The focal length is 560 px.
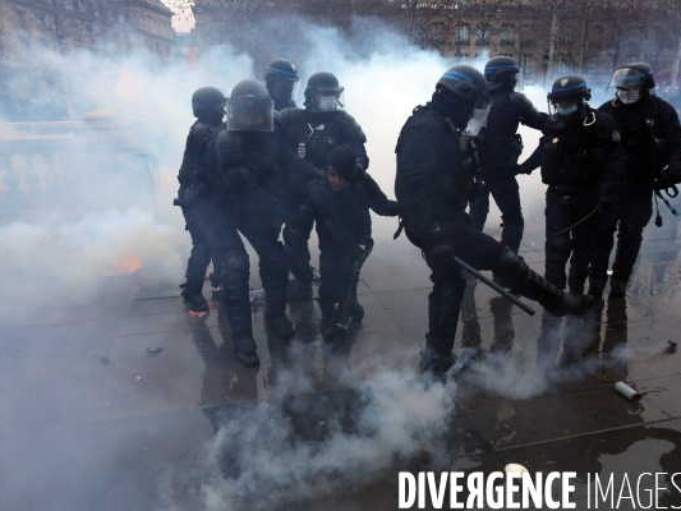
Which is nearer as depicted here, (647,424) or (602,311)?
(647,424)

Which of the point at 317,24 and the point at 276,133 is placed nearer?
the point at 276,133

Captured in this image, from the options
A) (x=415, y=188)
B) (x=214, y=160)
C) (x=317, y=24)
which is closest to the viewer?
(x=415, y=188)

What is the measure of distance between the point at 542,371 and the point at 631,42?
1731 inches

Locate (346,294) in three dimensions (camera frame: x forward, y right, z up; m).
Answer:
(4.20, 0.05, -0.29)

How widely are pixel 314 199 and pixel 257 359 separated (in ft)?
3.98

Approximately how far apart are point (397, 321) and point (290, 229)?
1204 millimetres

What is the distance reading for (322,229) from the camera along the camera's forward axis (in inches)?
167

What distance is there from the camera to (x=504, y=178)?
5282mm

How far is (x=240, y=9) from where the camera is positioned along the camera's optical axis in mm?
24071

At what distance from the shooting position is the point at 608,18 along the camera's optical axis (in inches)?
1441

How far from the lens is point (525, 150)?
1254cm

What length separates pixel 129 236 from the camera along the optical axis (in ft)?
23.7

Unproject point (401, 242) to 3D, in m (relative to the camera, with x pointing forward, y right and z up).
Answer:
(7.07, 0.78, 0.17)

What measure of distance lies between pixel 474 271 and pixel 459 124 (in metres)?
0.92

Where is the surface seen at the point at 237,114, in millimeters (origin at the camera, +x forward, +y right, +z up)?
(3923, -725, 989)

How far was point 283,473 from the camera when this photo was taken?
2809 mm

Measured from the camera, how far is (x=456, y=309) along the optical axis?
11.9 ft

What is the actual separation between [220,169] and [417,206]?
1.52 m

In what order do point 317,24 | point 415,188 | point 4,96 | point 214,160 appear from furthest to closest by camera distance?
1. point 317,24
2. point 4,96
3. point 214,160
4. point 415,188

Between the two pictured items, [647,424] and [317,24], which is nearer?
[647,424]

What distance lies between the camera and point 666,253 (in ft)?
20.1

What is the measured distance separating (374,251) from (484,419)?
3.67 m
